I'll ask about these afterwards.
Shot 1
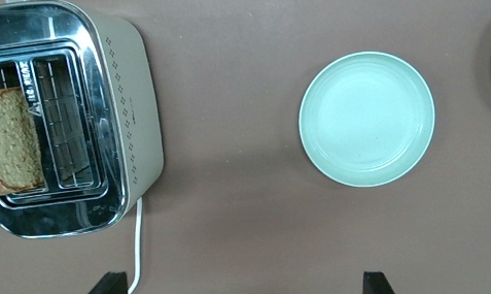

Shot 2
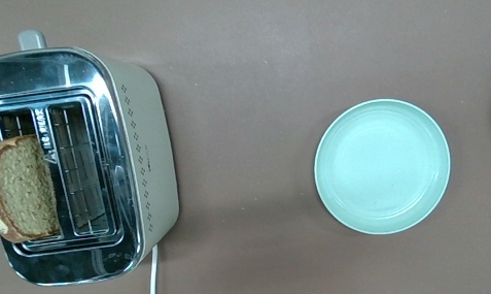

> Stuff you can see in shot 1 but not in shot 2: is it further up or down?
Down.
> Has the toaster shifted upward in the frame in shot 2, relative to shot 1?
No.
